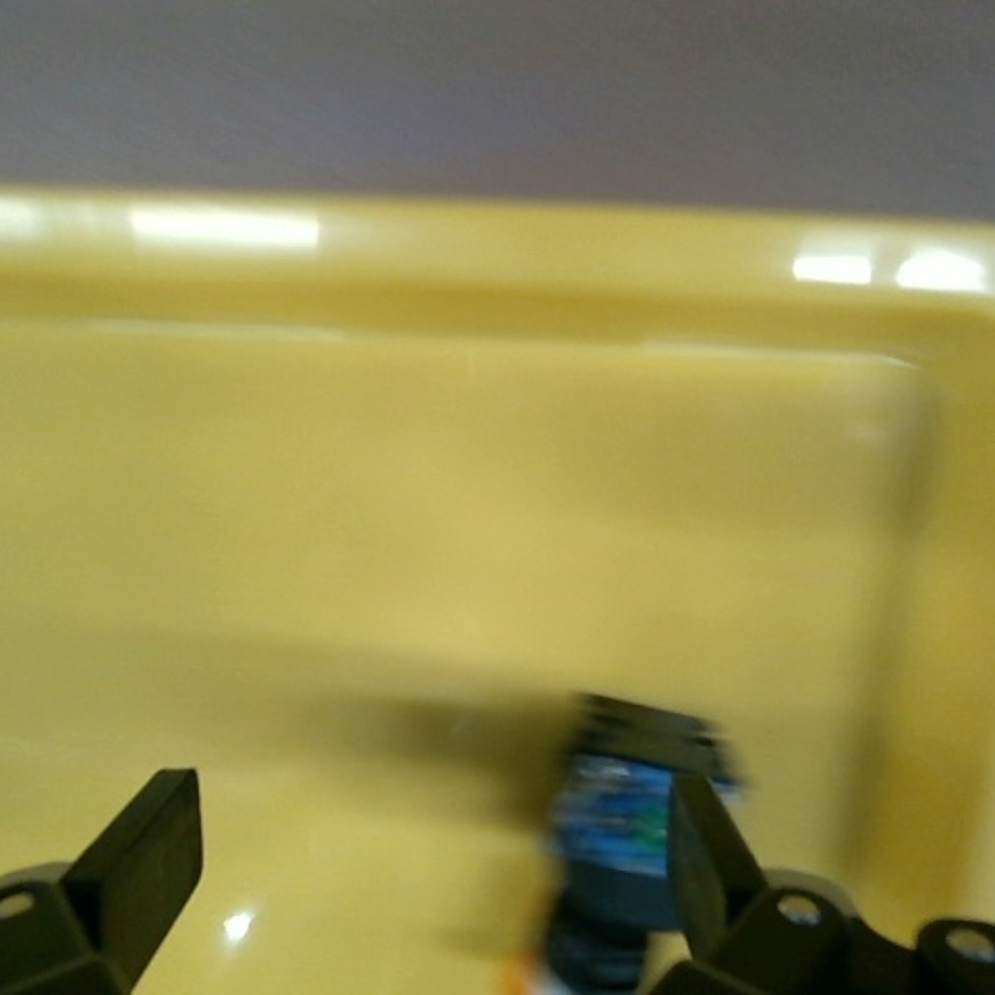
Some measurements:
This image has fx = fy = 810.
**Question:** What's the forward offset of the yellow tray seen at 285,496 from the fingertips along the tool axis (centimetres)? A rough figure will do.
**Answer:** about 3 cm

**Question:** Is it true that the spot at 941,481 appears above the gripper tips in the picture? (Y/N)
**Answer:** Y

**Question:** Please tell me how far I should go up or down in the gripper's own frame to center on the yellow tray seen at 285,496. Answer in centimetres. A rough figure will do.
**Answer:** up: 6 cm

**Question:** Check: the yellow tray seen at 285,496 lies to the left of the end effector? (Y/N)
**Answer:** Y

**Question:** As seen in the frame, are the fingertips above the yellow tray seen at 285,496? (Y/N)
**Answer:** N

